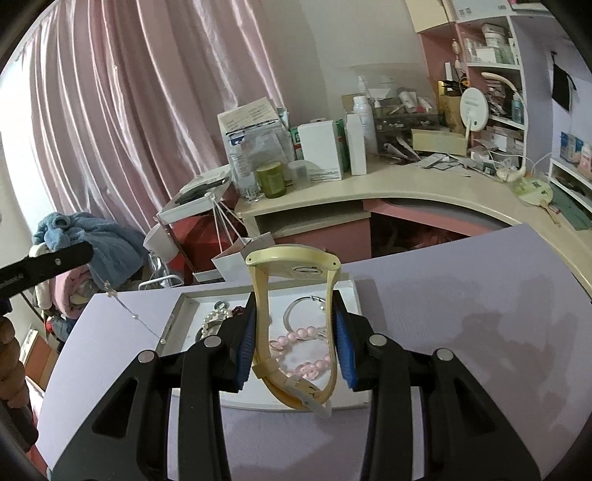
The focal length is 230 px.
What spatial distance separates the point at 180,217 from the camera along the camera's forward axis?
0.626 m

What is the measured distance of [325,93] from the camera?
0.822m

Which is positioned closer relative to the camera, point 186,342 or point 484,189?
point 186,342

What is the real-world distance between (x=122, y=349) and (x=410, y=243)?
105.1cm

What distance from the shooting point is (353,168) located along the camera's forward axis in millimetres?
694

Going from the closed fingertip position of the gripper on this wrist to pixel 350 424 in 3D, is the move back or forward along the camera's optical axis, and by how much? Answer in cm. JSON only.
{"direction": "forward", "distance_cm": 4.6}

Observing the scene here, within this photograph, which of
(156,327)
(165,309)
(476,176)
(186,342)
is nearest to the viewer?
(186,342)

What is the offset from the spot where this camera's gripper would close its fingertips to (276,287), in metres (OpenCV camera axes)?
(-0.030, 0.035, 0.219)

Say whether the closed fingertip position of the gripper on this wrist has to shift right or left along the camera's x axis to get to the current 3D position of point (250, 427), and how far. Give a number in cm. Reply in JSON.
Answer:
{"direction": "left", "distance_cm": 5.2}

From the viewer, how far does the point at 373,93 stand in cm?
71.5

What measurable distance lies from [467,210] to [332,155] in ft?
1.430

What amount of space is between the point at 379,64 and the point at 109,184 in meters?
1.427

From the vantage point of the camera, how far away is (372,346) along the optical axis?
0.233ft

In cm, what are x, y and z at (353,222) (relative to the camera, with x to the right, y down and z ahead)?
(18.1, -5.9, 70.6)

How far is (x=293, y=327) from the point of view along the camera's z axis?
0.297 metres

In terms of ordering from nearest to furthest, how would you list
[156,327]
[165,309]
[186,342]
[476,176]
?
[186,342] < [156,327] < [165,309] < [476,176]

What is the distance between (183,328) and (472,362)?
0.428m

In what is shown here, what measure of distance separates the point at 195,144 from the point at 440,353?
39.89 inches

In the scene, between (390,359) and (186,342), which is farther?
(186,342)

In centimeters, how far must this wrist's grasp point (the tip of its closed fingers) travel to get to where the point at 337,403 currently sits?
15.7

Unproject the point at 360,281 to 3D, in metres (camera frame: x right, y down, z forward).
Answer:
(0.099, 0.062, 0.339)

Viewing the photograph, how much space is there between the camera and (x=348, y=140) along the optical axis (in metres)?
0.642

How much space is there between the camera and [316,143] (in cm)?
64.4

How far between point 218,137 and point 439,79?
108.0 cm

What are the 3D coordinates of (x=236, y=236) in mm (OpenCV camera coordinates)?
(-187, -14, 709)

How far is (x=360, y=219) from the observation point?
2.303ft

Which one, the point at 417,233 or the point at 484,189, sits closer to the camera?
the point at 484,189
